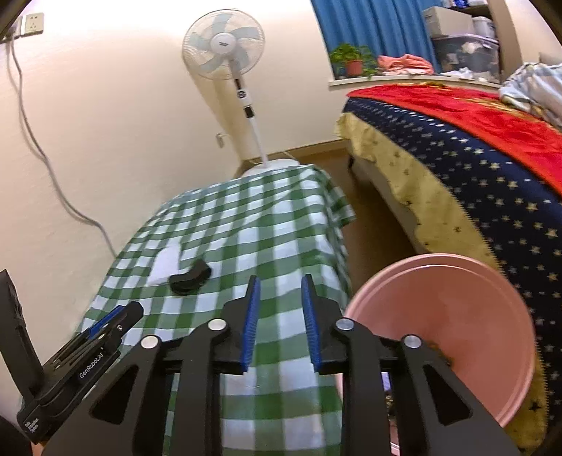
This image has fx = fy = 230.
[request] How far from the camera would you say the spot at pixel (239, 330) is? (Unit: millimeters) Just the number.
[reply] 78
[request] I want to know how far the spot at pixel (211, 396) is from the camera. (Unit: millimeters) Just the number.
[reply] 47
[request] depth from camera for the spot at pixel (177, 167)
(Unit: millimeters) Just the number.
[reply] 778
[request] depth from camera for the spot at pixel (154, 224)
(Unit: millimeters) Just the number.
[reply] 515
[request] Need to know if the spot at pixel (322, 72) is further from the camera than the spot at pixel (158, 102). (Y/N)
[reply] Y
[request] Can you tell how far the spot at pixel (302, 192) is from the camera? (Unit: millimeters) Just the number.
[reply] 422
